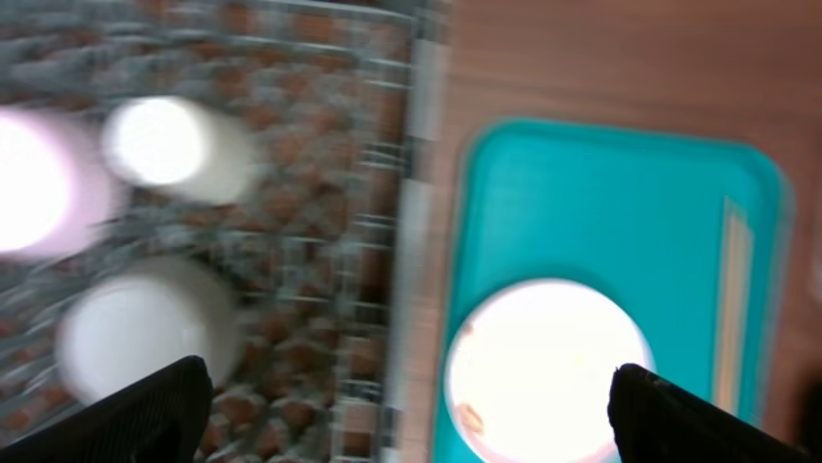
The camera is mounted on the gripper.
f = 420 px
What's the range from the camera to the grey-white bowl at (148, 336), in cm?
About 28.5 centimetres from the camera.
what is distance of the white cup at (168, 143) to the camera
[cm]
25.9 centimetres or so.
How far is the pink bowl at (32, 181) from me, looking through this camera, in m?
Its depth is about 0.276 metres.
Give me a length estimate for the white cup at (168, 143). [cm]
Around 13.9 centimetres, longest side.
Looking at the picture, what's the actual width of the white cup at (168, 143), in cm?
I'd estimate 6.1 centimetres.
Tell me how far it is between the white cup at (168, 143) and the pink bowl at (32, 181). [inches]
roughly 4.1 inches
